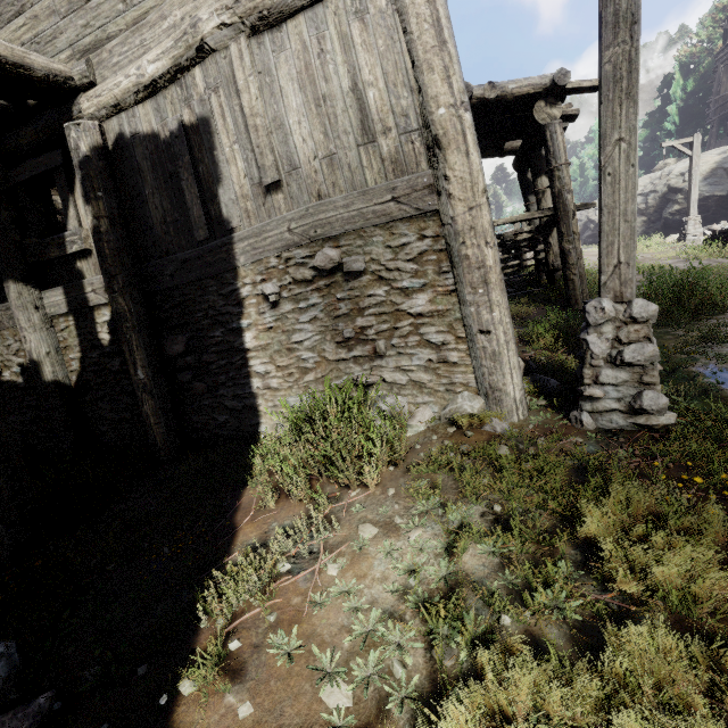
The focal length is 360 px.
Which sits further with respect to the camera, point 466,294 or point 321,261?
point 321,261

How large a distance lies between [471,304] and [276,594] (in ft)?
10.6

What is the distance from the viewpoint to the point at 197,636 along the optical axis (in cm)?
235

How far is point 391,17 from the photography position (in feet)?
12.4

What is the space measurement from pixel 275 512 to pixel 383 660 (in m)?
1.75

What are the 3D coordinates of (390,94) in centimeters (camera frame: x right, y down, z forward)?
(29, -288, 390)

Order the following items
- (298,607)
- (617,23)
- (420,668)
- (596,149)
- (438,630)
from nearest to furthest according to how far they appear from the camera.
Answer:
(420,668), (438,630), (298,607), (617,23), (596,149)

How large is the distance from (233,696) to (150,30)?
6.92m

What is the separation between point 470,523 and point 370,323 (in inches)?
103

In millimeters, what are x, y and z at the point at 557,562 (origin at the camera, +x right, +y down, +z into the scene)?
(1246, 1275, 2338)

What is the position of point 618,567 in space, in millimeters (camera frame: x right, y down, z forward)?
(1397, 1116, 2000)

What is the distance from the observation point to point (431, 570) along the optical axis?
2.44 m

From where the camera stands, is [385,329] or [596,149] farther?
[596,149]

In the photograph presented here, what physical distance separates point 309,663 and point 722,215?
28234mm

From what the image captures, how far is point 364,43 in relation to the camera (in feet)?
12.7

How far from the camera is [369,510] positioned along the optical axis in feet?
10.3

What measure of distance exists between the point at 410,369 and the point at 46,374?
6.00m

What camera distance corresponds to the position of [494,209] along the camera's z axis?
6831 cm

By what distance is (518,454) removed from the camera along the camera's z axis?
138 inches

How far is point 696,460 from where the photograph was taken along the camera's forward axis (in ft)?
9.88

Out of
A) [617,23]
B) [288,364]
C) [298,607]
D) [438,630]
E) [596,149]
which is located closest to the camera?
[438,630]

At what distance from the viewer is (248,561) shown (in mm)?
2707

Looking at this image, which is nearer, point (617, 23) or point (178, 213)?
point (617, 23)
